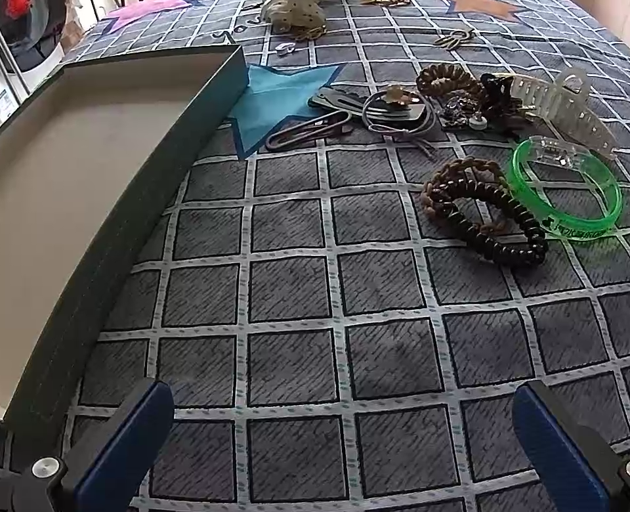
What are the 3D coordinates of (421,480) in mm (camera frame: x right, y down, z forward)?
(39, 85, 132)

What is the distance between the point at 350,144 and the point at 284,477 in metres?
0.192

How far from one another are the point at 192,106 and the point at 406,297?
0.559 feet

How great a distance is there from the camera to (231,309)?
0.606ft

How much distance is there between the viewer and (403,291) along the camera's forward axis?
0.182m

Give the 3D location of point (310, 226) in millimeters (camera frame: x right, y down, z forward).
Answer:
(-3, -15, 211)

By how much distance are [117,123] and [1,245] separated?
13.2cm

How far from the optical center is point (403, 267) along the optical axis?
0.625ft

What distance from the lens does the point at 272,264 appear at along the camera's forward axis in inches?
7.78

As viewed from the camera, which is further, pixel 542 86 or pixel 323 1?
pixel 323 1

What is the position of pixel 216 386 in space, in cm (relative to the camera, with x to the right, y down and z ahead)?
(-4.2, 5.5, 16.3)

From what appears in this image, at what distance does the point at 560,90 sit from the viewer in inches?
9.22

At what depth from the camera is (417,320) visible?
0.172 metres

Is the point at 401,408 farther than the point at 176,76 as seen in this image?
No

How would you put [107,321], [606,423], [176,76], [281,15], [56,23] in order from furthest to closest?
1. [56,23]
2. [281,15]
3. [176,76]
4. [107,321]
5. [606,423]

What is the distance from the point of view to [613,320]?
161 mm

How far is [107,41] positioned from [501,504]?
60.9 centimetres

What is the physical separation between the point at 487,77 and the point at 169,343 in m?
0.261

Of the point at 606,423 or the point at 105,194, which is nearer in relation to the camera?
the point at 606,423

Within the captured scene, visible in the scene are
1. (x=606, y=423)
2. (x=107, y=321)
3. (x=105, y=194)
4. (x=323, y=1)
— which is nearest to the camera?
(x=606, y=423)

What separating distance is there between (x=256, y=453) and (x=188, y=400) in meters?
0.038

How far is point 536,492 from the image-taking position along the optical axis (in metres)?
0.122

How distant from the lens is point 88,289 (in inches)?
6.70
